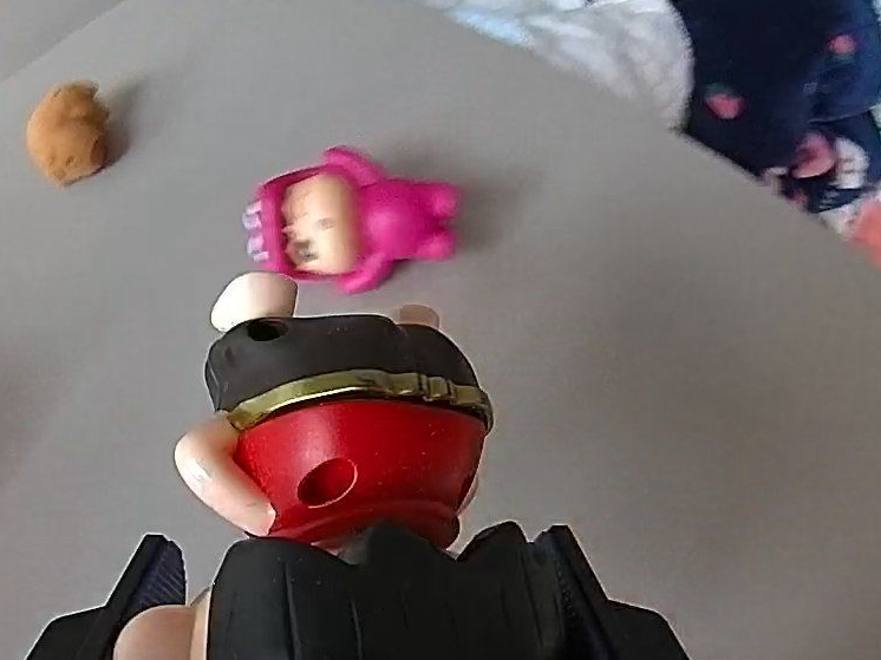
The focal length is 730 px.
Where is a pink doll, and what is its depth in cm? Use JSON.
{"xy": [339, 219], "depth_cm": 21.4}
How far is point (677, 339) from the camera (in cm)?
21.1
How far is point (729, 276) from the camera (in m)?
0.22
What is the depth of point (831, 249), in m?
0.22
